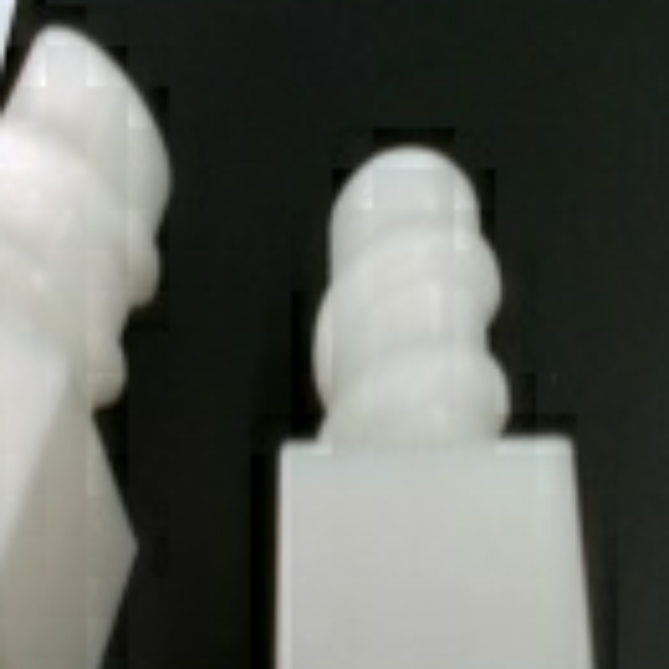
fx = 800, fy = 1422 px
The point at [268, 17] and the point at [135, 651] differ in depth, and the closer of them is the point at [135, 651].
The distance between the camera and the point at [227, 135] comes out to 13.0 cm.
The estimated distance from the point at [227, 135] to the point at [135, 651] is 4.8 cm.
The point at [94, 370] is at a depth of 8.8 cm.
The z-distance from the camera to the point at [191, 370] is 11.9 cm.
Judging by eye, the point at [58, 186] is 9.0 cm from the camera.
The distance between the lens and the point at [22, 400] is 7.7 cm.
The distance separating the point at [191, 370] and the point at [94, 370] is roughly 3.1 cm.
